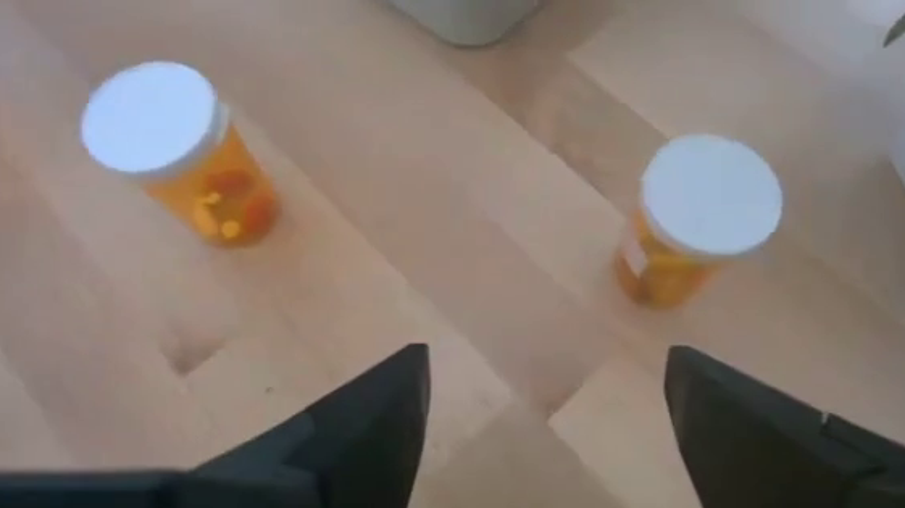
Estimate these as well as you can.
### To place the bottle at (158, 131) at the white cap at (712, 191), which direction across the image would it travel, left or right? Return JSON.
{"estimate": "right"}

### Would moving the gripper ahead by 4 inches carry its fingertips past the white cap at (712, 191)? Return JSON.
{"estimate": true}

